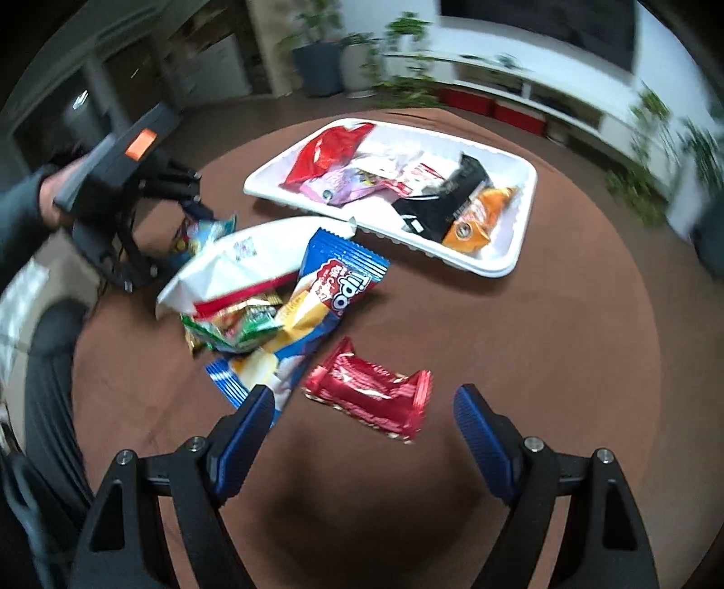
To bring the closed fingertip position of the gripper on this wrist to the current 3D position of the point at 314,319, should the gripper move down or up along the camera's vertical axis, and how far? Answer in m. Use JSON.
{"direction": "up", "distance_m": 0.033}

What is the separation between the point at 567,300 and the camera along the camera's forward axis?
182 millimetres

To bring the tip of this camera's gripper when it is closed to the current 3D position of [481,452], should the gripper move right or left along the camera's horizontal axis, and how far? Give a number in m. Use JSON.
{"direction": "right", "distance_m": 0.040}

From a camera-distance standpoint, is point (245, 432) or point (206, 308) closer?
point (245, 432)

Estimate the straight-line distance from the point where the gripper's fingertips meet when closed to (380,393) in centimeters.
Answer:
2.4

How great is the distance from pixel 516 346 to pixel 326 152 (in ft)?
0.81

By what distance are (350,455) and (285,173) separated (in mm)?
288

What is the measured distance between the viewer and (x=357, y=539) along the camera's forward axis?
0.387 feet

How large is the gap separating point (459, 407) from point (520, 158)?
0.950ft

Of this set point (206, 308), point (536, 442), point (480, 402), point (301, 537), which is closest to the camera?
point (536, 442)

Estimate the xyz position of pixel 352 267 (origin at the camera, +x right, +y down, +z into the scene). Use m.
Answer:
(-0.006, -0.028, 0.170)

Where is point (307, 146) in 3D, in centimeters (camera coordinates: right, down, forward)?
(-5.7, -17.5, 25.2)

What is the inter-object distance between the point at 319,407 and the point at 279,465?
4.5 cm

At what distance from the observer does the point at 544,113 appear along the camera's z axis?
1.16 m

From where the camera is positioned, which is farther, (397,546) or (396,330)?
(396,330)

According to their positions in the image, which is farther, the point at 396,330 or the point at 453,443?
the point at 396,330

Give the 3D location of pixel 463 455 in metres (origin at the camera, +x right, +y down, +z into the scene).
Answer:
(0.058, 0.082, 0.138)

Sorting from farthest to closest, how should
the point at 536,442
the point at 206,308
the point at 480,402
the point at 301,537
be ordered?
the point at 206,308 → the point at 301,537 → the point at 480,402 → the point at 536,442

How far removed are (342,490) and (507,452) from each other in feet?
0.34

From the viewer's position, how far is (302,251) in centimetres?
18.4

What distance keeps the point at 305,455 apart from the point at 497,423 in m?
0.11

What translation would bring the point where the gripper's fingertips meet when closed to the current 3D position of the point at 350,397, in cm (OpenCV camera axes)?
(-0.7, 1.1, 2.2)

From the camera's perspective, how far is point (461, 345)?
17.4 centimetres

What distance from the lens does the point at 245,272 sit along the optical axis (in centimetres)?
17.9

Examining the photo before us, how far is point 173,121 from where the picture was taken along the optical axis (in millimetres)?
137

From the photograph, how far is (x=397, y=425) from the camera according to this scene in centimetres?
14.6

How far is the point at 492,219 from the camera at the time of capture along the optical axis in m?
0.21
